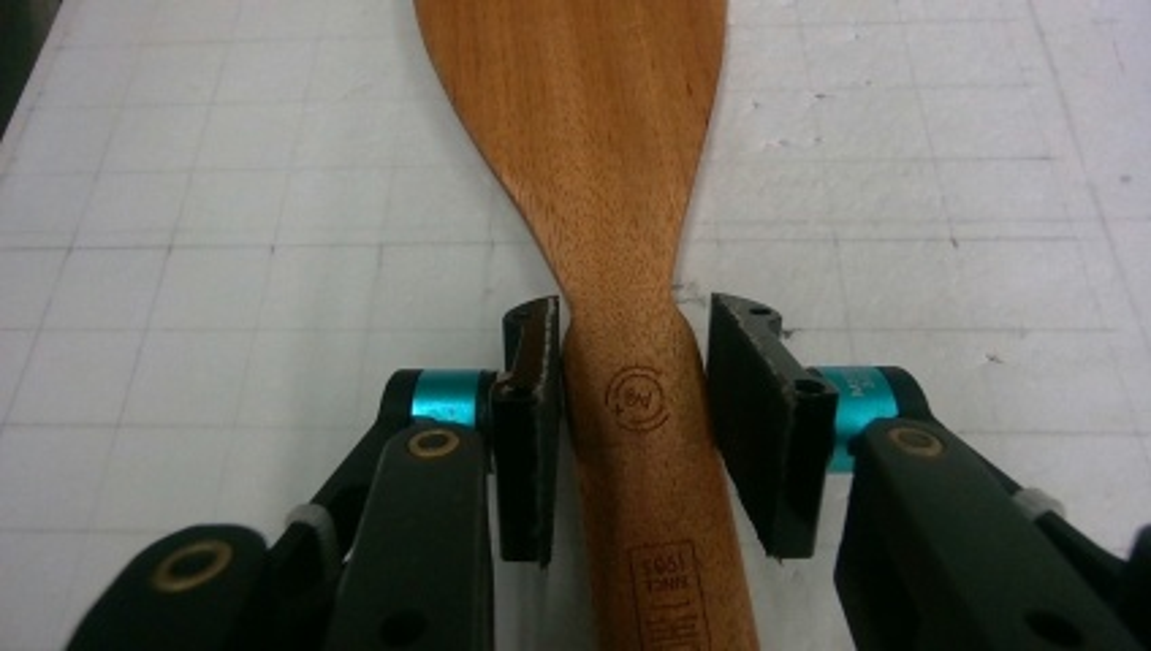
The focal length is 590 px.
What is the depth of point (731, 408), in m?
0.08
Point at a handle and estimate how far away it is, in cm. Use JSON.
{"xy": [669, 581], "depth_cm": 8.0}
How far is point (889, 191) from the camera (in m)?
0.12
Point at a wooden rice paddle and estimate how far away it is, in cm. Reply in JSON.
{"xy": [576, 77], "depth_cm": 11.9}
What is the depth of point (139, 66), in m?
0.15
